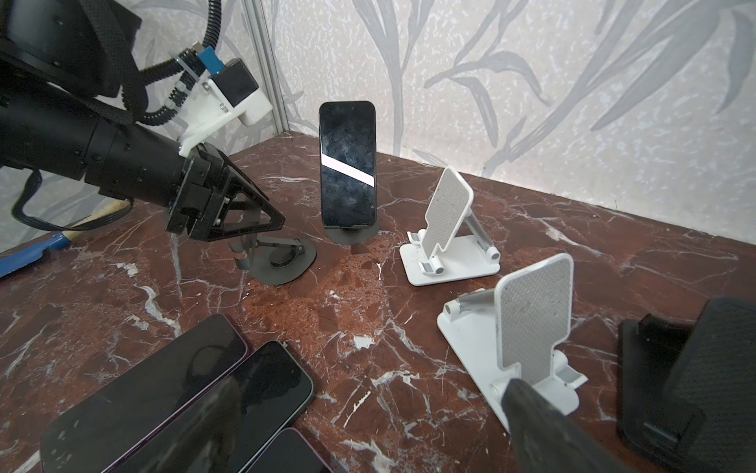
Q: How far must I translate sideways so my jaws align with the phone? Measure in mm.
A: left: 30 mm
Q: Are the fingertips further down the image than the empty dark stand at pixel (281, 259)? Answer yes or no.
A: yes
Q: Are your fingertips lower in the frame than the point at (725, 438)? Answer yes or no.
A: no
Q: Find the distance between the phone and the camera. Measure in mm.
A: 338 mm
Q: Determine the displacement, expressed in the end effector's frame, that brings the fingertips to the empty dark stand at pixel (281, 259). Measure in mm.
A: left: 118 mm, down: 92 mm and forward: 238 mm
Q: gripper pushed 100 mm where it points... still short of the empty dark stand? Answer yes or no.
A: yes
